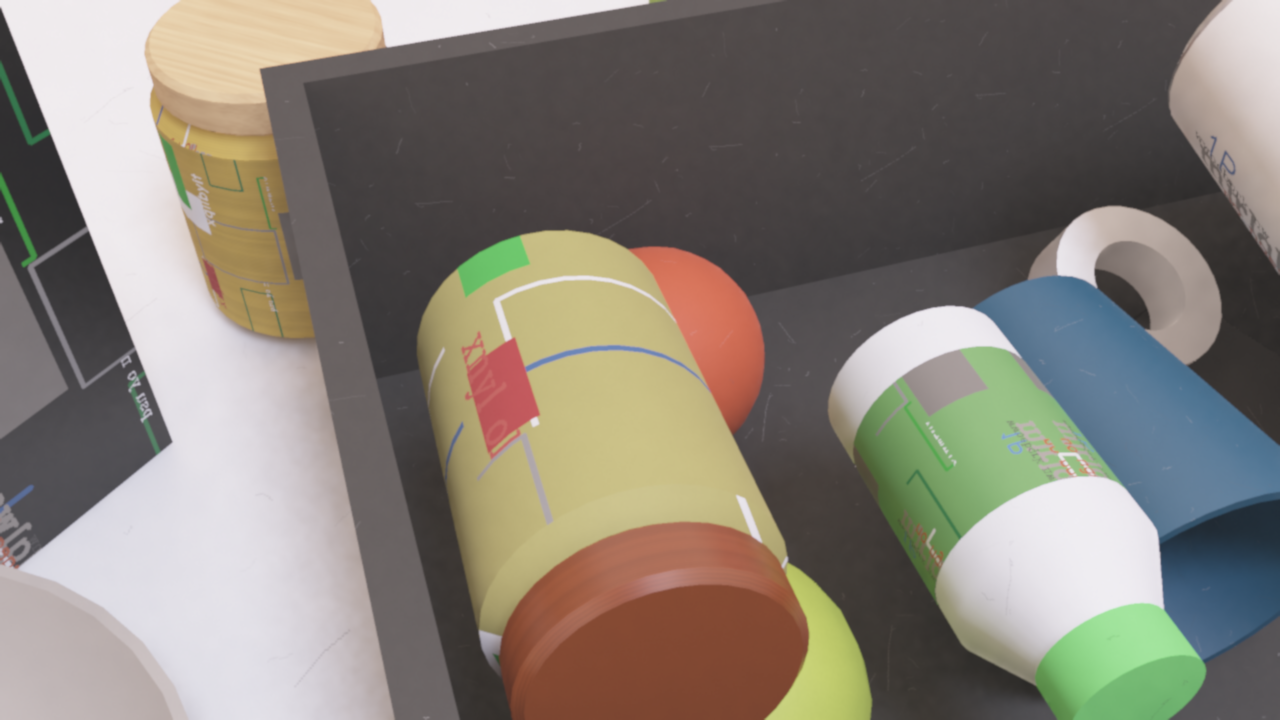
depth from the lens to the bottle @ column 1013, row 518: 10.5 in
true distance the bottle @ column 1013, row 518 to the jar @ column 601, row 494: 3.6 in
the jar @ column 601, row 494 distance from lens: 9.0 in
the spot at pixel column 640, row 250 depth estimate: 15.1 in
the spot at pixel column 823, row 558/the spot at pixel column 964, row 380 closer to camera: the spot at pixel column 964, row 380
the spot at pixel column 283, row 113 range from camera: 13.3 in
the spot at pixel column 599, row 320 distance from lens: 10.5 in
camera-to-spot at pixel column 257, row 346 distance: 17.6 in
